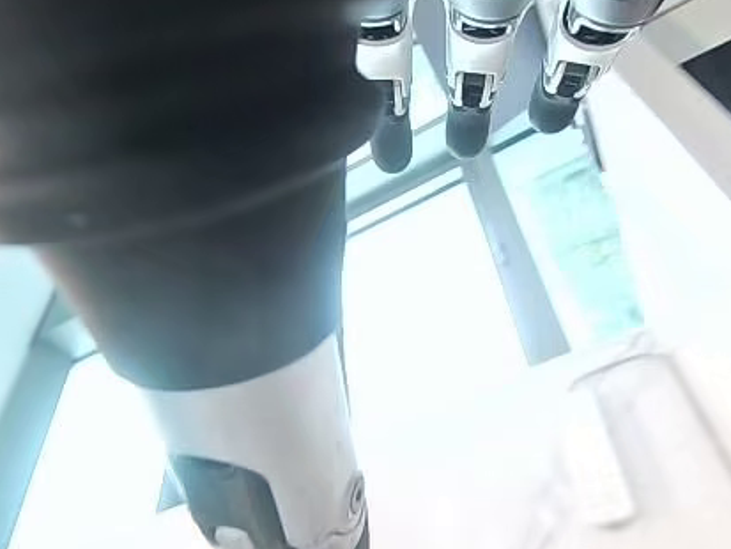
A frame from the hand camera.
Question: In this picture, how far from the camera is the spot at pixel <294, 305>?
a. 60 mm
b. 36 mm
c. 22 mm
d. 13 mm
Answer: a

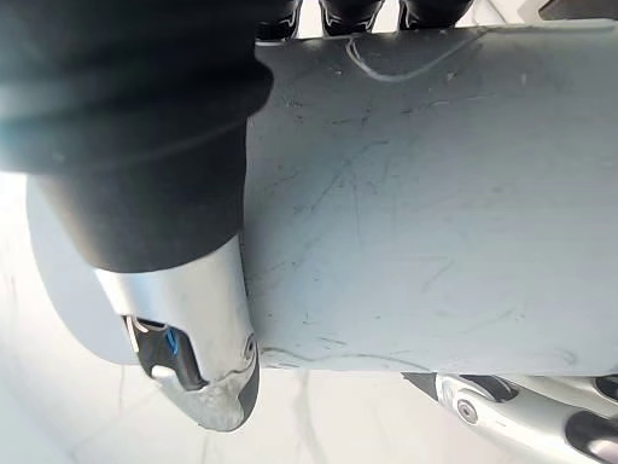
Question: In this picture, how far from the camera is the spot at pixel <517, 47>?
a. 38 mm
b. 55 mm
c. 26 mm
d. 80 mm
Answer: d

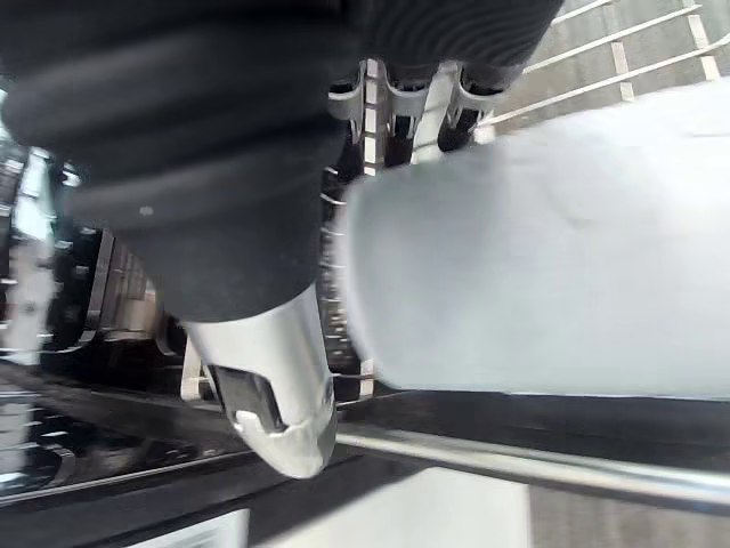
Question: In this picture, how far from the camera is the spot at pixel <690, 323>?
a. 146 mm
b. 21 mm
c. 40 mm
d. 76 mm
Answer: d

